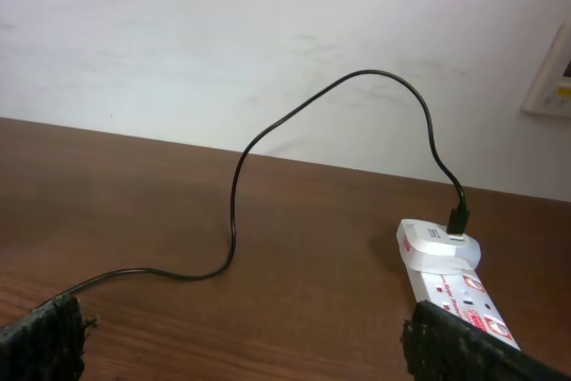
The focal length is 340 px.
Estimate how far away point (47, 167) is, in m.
0.518
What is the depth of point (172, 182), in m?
0.514
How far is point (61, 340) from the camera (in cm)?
8.5
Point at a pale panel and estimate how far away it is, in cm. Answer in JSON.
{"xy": [564, 69], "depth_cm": 48.7}
